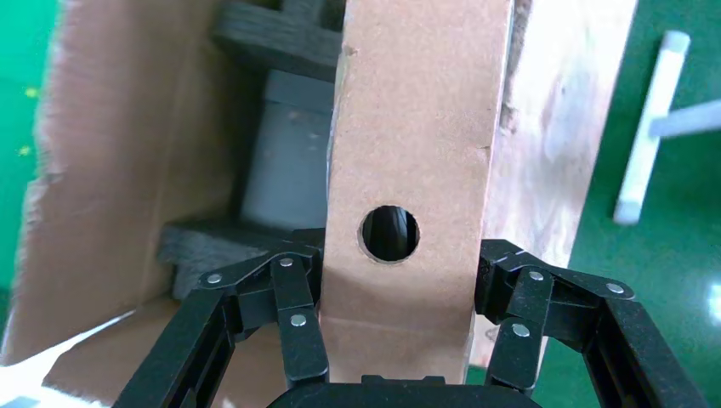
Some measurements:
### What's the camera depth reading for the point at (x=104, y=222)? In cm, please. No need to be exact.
about 31 cm

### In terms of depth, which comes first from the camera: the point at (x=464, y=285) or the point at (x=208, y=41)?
the point at (x=464, y=285)

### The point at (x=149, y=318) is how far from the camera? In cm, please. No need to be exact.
about 37 cm

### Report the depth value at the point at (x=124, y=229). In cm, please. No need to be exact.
about 34 cm

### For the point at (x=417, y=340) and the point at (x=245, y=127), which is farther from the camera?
the point at (x=245, y=127)

